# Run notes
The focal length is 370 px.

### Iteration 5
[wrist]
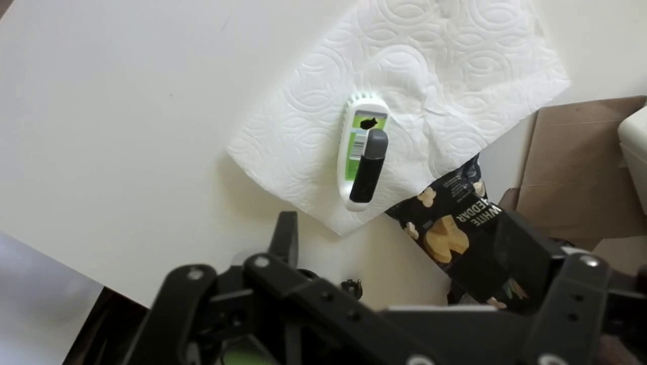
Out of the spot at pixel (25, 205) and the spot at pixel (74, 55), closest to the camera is the spot at pixel (74, 55).

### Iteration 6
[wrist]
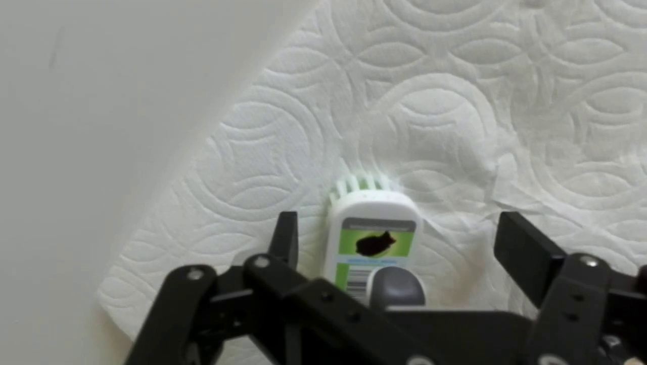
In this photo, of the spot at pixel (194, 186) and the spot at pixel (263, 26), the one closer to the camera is the spot at pixel (263, 26).
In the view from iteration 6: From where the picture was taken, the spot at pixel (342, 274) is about 6.0 inches away.
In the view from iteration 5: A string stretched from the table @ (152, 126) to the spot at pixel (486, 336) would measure 13.6 inches.
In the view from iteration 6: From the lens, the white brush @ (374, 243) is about 5.8 inches away.
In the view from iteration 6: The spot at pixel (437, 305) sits 6.8 inches from the camera.
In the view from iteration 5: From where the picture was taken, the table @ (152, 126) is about 13.9 inches away.
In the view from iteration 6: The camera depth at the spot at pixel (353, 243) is 5.7 inches.
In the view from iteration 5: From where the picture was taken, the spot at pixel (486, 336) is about 3.4 inches away.
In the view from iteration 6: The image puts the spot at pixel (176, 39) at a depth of 5.5 inches.
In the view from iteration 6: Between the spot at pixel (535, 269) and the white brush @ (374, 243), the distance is 2.3 inches.
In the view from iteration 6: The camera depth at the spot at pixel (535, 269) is 5.1 inches.
